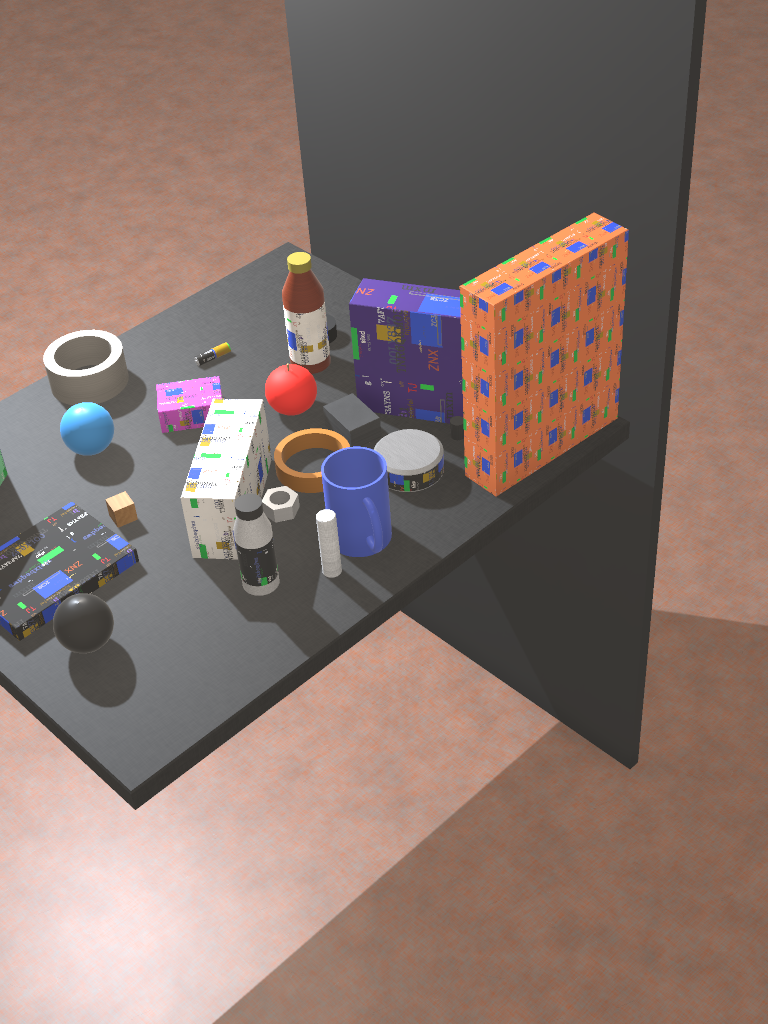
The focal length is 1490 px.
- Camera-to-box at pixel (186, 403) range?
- Somewhere near 1.89 m.
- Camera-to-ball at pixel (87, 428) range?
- Somewhere near 1.83 m.
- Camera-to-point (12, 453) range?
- Somewhere near 1.89 m.
